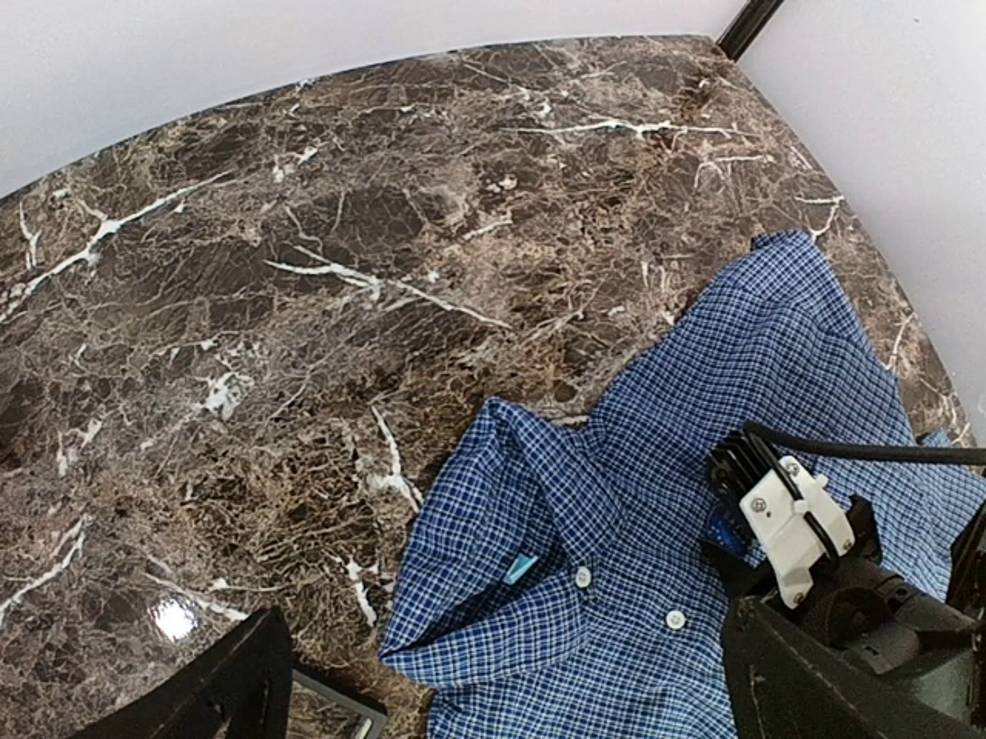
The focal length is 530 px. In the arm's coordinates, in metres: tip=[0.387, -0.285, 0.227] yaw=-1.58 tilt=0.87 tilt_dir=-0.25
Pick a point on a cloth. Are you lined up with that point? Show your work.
Cloth: pixel (560, 653)
Where the gripper would land if lowered vertically: (400, 609)
Offset right in the image ≈ 0.090 m
Offset up in the image ≈ -0.029 m
Image right, in the arm's axes = (cos(yaw), sin(yaw)) = (cos(-1.58), sin(-1.58)) = (-0.009, -1.000)
Image up, in the arm's axes = (-sin(yaw), cos(yaw)) = (1.000, -0.009)
Move = offset right × image right + offset up × image up = 0.090 × (-0.009, -1.000) + (-0.029) × (1.000, -0.009) = (-0.030, -0.090) m
Goal = tip + move = (0.387, -0.285) + (-0.030, -0.090) = (0.357, -0.375) m
Length of the move = √((-0.030)² + (-0.090)²) = 0.095 m
Lined up (within 0.02 m)? 0.095 ≥ 0.02, so no
